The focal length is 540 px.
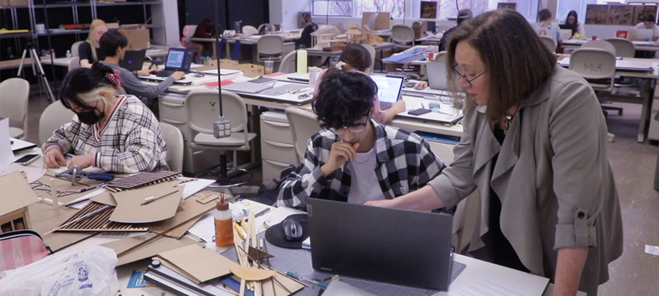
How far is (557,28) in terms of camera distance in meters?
7.27

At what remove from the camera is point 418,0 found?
1168 cm

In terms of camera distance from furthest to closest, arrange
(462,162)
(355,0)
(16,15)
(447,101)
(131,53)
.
(355,0) → (16,15) → (131,53) → (447,101) → (462,162)

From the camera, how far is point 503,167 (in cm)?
133

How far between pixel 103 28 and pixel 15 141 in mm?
2687

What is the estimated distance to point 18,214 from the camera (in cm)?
142

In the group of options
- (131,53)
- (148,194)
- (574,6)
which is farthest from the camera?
(574,6)

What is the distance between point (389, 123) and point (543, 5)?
8.19 metres

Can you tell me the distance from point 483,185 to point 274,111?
2412mm

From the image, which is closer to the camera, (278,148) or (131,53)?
(278,148)

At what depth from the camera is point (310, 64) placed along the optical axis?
7.83 metres

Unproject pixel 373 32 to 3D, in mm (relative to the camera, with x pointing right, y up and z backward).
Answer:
(668, 1751, -8172)

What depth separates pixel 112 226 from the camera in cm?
163

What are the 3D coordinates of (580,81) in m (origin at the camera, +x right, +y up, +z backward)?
(0.56, 0.15, -1.20)

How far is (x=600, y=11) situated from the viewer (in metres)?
7.95

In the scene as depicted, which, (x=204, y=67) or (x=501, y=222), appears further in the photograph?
(x=204, y=67)

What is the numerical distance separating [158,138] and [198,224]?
0.84 m

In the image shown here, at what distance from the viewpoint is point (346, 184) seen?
1860mm

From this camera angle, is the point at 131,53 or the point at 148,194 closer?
the point at 148,194

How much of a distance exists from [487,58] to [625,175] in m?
3.42

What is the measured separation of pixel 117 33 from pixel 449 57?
3322 millimetres

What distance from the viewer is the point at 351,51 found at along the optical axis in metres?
3.25

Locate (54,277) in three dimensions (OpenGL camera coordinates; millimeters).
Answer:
(-593, -280, -1160)
